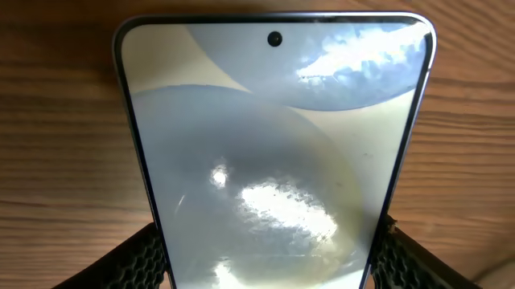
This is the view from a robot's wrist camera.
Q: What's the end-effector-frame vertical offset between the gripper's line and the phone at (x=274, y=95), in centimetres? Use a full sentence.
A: In the eye-in-hand camera, the up/down gap between the gripper's aim and the phone is 5.4 centimetres up.
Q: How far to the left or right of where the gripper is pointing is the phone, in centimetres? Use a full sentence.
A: The left/right displacement of the phone relative to the tool tip is 0.5 centimetres to the right.
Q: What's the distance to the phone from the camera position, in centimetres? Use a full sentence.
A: The phone appears at a camera distance of 6.6 centimetres.
